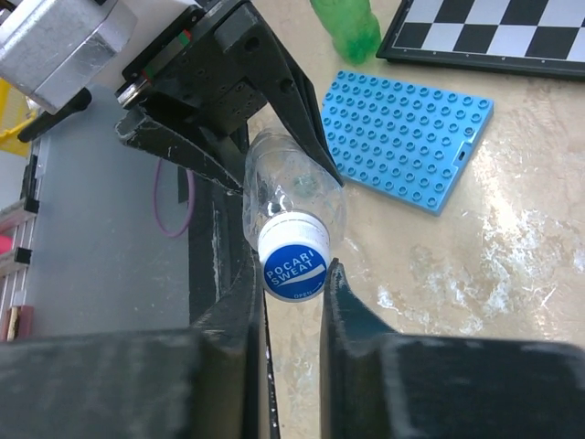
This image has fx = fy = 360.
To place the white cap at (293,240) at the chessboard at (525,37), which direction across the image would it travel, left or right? right
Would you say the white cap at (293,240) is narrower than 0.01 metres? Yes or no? no
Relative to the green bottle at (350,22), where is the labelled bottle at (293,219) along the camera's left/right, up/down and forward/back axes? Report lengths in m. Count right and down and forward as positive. (-0.060, 0.227, -0.258)
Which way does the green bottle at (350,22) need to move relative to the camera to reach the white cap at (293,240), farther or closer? closer
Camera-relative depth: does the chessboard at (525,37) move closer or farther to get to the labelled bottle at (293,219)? closer
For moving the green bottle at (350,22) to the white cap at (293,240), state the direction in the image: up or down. down
